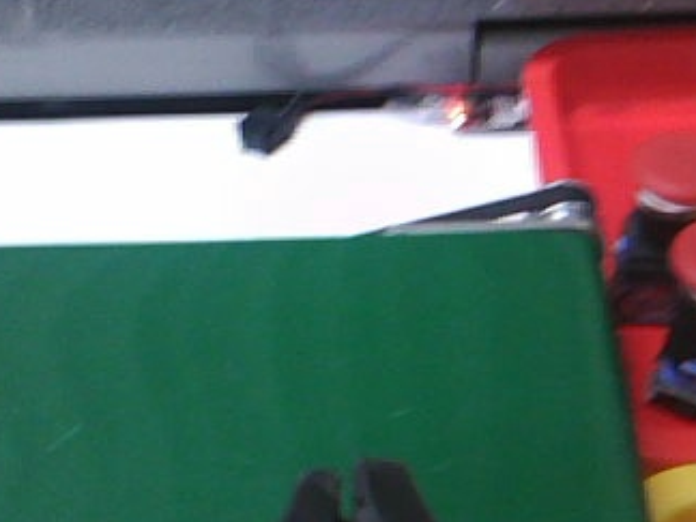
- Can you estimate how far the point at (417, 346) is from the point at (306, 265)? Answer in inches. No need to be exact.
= 2
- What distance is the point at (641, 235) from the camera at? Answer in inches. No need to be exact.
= 16
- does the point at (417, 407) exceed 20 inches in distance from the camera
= No.
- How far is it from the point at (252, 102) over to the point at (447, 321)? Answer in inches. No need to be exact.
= 10
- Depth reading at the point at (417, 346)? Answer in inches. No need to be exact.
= 14
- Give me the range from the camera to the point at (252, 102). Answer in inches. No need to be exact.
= 22
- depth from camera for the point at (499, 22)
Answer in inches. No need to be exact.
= 21
